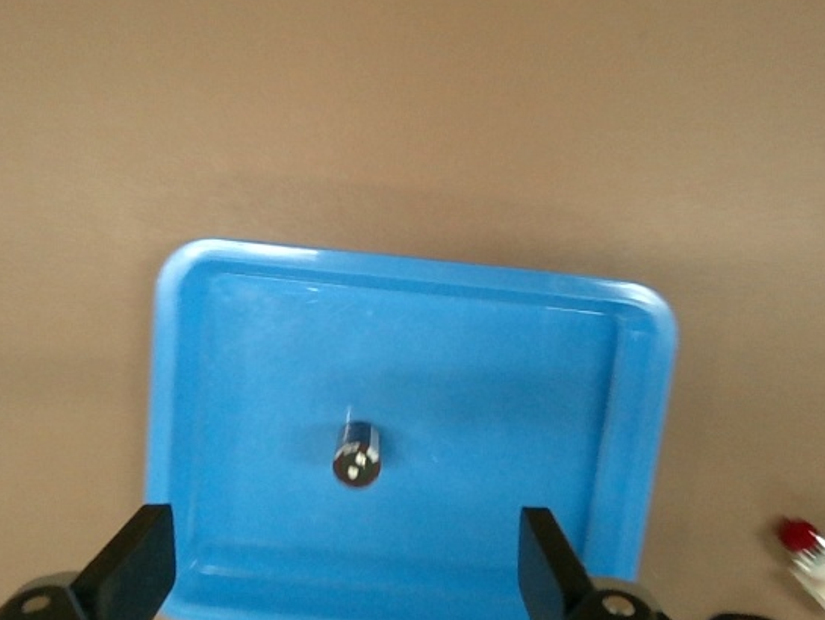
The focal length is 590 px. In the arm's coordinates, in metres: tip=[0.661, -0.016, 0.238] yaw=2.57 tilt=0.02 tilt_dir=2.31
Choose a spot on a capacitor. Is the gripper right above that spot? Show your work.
Capacitor: pixel (356, 452)
Going straight down, the gripper lands at: (361, 375)
Gap right in the picture ≈ -0.003 m
Gap up in the picture ≈ -0.039 m
Picture right, in the arm's axes = (cos(yaw), sin(yaw)) = (cos(2.57), sin(2.57)) = (-0.841, 0.541)
Picture up, in the arm's axes = (-sin(yaw), cos(yaw)) = (-0.541, -0.841)
Move = gap right × picture right + gap up × picture up = -0.003 × (-0.841, 0.541) + (-0.039) × (-0.541, -0.841) = (0.024, 0.031) m
Target = tip + move = (0.661, -0.016) + (0.024, 0.031) = (0.685, 0.015) m
Distance to move = √(0.024² + 0.031²) = 0.039 m
Lined up (within 0.02 m)? 0.039 ≥ 0.02, so no
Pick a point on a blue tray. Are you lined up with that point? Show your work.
Blue tray: pixel (500, 387)
Going straight down, the gripper lands at: (361, 375)
Gap right in the picture ≈ 0.096 m
Gap up in the picture ≈ -0.011 m
Picture right, in the arm's axes = (cos(yaw), sin(yaw)) = (cos(2.57), sin(2.57)) = (-0.841, 0.541)
Picture up, in the arm's axes = (-sin(yaw), cos(yaw)) = (-0.541, -0.841)
Move = gap right × picture right + gap up × picture up = 0.096 × (-0.841, 0.541) + (-0.011) × (-0.541, -0.841) = (-0.075, 0.061) m
Target = tip + move = (0.661, -0.016) + (-0.075, 0.061) = (0.586, 0.045) m
Distance to move = √((-0.075)² + 0.061²) = 0.097 m
Lined up (within 0.02 m)? 0.097 ≥ 0.02, so no
